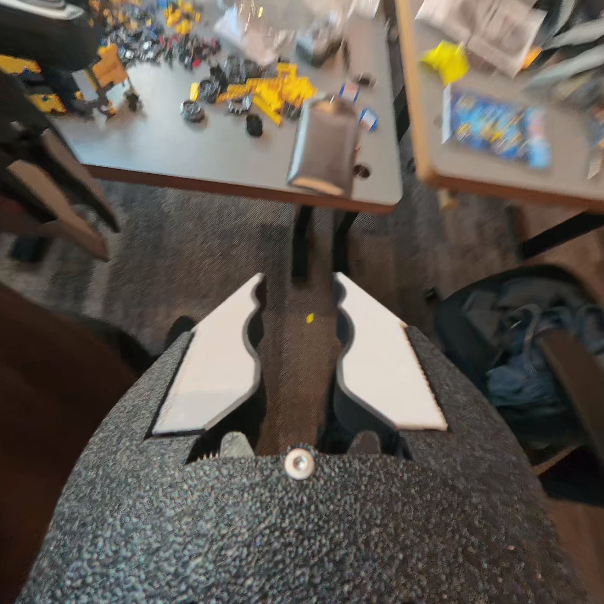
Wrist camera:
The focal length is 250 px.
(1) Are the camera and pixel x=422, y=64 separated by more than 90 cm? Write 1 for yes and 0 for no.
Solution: 0
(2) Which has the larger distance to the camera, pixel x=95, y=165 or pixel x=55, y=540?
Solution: Ranking pixel x=95, y=165 and pixel x=55, y=540 by depth, the farther comes out as pixel x=95, y=165.
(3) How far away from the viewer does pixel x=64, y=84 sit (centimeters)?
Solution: The camera sees pixel x=64, y=84 at a depth of 37.2 cm.
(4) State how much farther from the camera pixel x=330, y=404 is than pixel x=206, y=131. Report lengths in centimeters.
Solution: Pixel x=330, y=404 is more remote from the camera than pixel x=206, y=131 by 51.7 cm.
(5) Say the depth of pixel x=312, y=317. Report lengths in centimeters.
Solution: In this image, the depth of pixel x=312, y=317 is roughly 108.7 cm.
